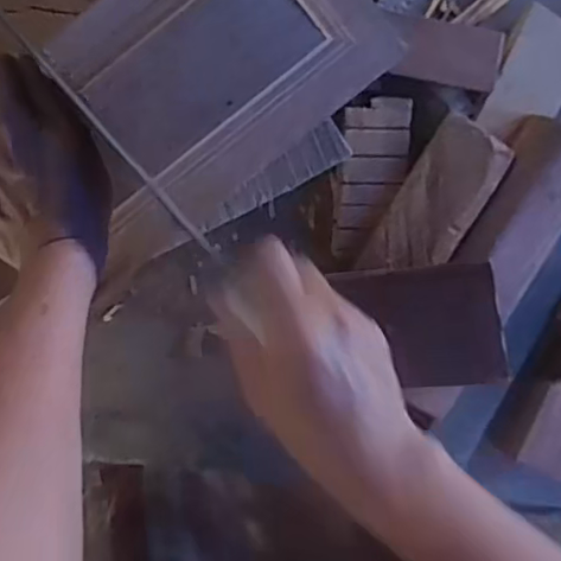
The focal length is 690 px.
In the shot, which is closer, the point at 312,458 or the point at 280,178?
the point at 312,458

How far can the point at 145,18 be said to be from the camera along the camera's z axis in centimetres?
39.5

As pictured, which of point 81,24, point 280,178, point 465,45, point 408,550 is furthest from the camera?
point 465,45

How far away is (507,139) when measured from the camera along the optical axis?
515 mm

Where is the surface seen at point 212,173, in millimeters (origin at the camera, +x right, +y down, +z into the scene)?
(-42, -66, 417)

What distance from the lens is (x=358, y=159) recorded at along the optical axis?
50.3cm

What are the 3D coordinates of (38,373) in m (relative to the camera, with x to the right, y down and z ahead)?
(-0.109, 0.041, 0.309)

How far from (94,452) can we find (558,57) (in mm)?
440

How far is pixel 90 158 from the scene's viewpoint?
1.230 ft

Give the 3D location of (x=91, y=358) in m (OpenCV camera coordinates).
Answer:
(-0.142, 0.057, 0.518)

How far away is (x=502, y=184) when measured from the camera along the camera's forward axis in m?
0.508

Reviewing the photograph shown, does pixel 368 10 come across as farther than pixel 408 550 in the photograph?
Yes

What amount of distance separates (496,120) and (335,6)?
166mm

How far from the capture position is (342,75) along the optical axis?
1.383 ft

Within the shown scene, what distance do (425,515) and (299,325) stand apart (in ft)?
0.319

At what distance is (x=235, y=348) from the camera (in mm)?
381

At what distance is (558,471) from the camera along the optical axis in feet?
1.788

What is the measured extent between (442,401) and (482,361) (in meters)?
0.053

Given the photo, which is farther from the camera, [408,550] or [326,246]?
[326,246]

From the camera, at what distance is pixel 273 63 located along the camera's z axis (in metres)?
0.406

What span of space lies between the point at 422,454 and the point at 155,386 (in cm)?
22.8

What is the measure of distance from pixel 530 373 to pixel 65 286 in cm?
34.9

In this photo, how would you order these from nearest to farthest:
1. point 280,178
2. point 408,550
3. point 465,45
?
point 408,550 → point 280,178 → point 465,45
